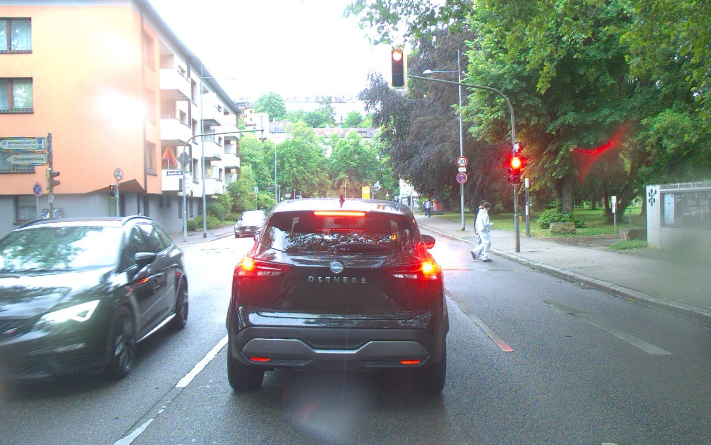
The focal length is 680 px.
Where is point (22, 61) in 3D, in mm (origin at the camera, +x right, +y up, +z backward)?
(-16149, 7435, -33177)

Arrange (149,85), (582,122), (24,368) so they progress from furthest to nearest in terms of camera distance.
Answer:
(149,85) → (582,122) → (24,368)

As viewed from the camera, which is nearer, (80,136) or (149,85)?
(80,136)

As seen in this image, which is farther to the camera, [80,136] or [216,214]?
[216,214]

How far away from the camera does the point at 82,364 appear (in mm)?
6007

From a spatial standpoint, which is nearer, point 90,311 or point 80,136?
point 90,311

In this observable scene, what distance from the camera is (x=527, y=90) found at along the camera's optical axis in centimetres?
3377

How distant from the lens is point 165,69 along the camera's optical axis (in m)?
43.2

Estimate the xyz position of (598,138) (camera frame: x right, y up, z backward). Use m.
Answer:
(11.65, 3.83, -32.22)

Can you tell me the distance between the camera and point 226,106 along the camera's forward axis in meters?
67.4

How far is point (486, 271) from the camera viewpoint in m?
16.9

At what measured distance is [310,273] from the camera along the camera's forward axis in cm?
501

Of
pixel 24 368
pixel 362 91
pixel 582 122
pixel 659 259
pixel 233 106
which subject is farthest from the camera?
pixel 233 106

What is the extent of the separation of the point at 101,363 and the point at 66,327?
48 cm

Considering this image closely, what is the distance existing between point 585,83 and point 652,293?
73.4 ft

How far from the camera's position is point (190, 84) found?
43123 mm

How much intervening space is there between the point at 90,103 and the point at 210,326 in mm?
27601

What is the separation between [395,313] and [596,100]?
3054 cm

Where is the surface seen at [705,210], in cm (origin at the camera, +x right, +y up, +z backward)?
(915, 29, -1756)

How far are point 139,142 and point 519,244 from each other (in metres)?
19.4

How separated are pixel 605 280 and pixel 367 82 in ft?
179

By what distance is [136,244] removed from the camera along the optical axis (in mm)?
7465

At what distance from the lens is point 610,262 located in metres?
17.3
